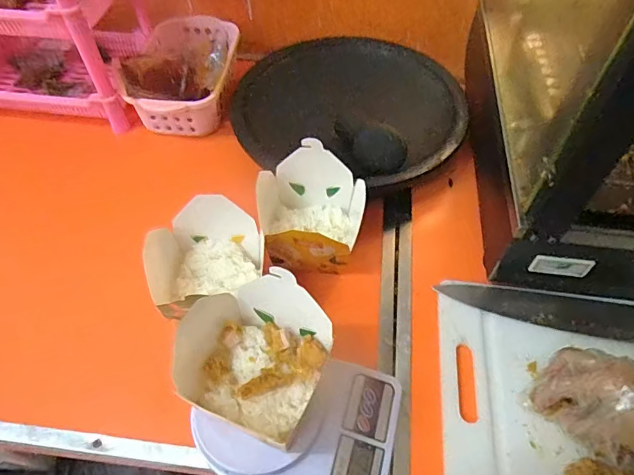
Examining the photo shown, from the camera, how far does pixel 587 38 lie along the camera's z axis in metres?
0.486

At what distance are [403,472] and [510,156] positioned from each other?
1.174ft

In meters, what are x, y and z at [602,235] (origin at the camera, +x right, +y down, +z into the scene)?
(0.294, -0.002, 0.470)

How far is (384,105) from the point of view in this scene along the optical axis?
72.5 cm

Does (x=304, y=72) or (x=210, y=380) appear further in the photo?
(x=304, y=72)

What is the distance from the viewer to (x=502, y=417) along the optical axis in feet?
1.539

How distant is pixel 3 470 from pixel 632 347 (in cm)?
133.4

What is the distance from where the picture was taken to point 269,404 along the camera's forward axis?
40.9cm

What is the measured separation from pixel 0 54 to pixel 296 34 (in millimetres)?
547

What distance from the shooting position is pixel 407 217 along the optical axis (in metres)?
0.634

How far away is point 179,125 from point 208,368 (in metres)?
0.433

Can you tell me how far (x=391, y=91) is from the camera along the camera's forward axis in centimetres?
73.3

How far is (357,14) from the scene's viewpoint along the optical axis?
0.902 m

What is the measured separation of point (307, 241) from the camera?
0.500 metres

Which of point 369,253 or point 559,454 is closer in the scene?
point 559,454

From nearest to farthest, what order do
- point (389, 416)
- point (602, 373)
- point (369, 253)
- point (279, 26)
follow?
point (602, 373) < point (389, 416) < point (369, 253) < point (279, 26)

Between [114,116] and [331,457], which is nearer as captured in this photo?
[331,457]

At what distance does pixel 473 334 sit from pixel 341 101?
0.418 m

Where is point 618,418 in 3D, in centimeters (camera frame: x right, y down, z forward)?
(26.4, 15.8, 39.9)

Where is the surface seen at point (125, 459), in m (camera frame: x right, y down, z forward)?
(-0.194, 0.225, 0.462)

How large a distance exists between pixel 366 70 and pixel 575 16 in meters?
0.336

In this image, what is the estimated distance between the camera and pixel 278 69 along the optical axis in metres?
0.761

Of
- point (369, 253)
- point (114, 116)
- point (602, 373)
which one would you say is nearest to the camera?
point (602, 373)
